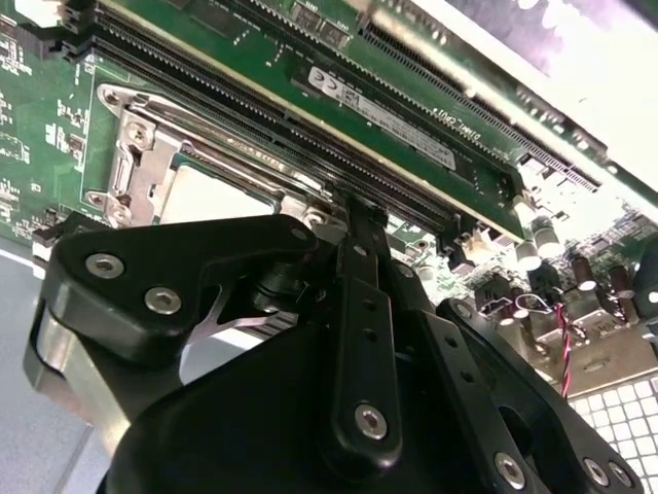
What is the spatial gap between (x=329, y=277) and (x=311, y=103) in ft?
0.148

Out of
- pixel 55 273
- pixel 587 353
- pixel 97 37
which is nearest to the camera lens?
pixel 55 273

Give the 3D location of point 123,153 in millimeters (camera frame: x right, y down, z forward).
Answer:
(-73, -33, 145)

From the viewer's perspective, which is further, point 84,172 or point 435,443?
point 84,172

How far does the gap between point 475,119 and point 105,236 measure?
10.6cm

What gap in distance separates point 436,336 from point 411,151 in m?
0.048

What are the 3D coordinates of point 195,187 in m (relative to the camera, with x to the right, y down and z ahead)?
(-0.049, -0.021, 0.151)

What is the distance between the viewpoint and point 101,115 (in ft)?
0.467

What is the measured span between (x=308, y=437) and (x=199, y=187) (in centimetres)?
11.0

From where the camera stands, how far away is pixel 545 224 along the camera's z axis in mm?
150

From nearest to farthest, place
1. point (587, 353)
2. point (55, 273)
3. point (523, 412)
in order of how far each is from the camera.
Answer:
1. point (55, 273)
2. point (523, 412)
3. point (587, 353)

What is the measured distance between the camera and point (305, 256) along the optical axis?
10.7 centimetres

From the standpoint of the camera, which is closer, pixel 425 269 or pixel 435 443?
pixel 435 443

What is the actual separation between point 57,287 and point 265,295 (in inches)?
1.93

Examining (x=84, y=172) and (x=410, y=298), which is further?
(x=84, y=172)

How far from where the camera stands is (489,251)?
139 mm

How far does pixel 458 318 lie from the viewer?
115mm

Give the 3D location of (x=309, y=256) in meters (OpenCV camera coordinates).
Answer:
(-0.005, 0.003, 0.109)

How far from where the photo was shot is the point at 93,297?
0.066 meters

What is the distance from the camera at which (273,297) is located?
107mm

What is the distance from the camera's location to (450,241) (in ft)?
0.481

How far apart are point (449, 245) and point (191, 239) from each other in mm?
93

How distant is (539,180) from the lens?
137 millimetres
